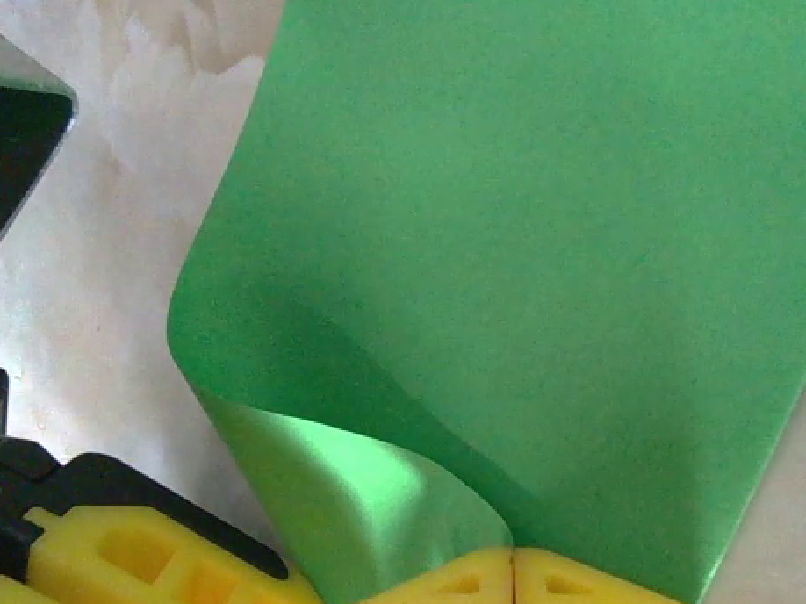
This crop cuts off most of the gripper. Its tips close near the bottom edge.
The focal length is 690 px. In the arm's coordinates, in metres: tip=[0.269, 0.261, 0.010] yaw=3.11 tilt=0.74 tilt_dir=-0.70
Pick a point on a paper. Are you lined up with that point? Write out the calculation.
Paper: at (613, 213)
Spot straight below the gripper: (523, 579)
Offset right in the image ≈ 0.014 m
Offset up in the image ≈ 0.049 m
Image right, in the arm's axes = (cos(yaw), sin(yaw)) = (cos(3.11), sin(3.11)) = (-1.000, 0.032)
Image up, in the arm's axes = (-sin(yaw), cos(yaw)) = (-0.032, -1.000)
Move = offset right * image right + offset up * image up = 0.014 * (-1.000, 0.032) + 0.049 * (-0.032, -1.000) = (-0.016, -0.049) m
Target = tip + move = (0.269, 0.261) + (-0.016, -0.049) = (0.253, 0.212) m
Length of the move = sqrt((-0.016)^2 + (-0.049)^2) = 0.052 m
Lined up (within 0.02 m)? 0.052 >= 0.02, so no
